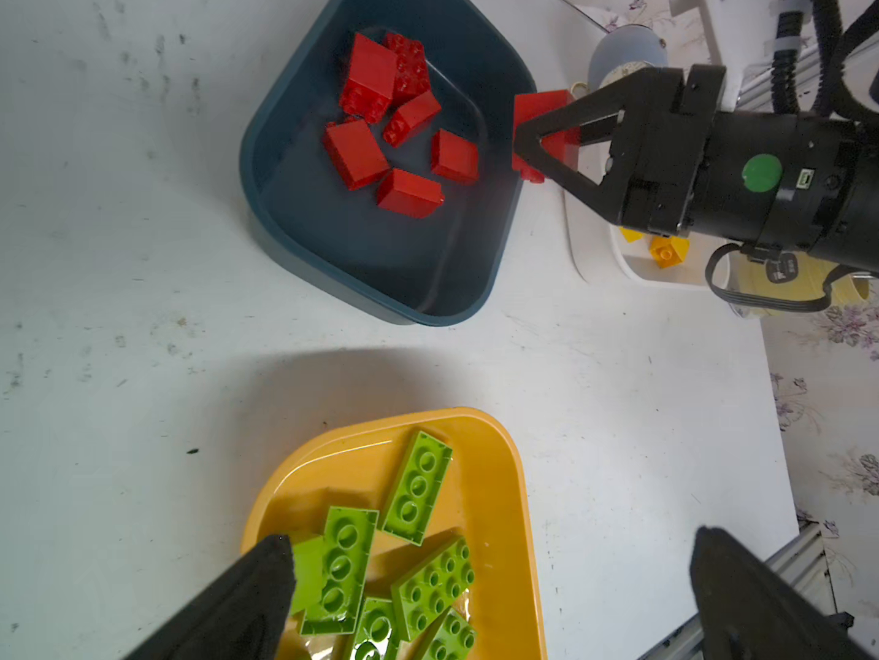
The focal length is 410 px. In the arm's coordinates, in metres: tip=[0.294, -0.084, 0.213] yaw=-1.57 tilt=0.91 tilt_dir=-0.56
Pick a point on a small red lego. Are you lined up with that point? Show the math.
Small red lego: pixel (367, 91)
Where the gripper would land if lowered vertically: (304, 485)
Error right in the image: about 0.007 m
Error up in the image: about 0.250 m
Image right, in the arm's axes = (cos(yaw), sin(yaw)) = (cos(-1.57), sin(-1.57)) = (0.001, -1.000)
Image up, in the arm's axes = (-sin(yaw), cos(yaw)) = (1.000, 0.001)
Move = error right * image right + error up * image up = 0.007 * (0.001, -1.000) + 0.250 * (1.000, 0.001) = (0.250, -0.007) m
New position = tip + move = (0.294, -0.084) + (0.250, -0.007) = (0.544, -0.091) m
Length of the move = sqrt(0.250^2 + (-0.007)^2) = 0.250 m
Lined up (within 0.02 m)? 0.250 >= 0.02, so no
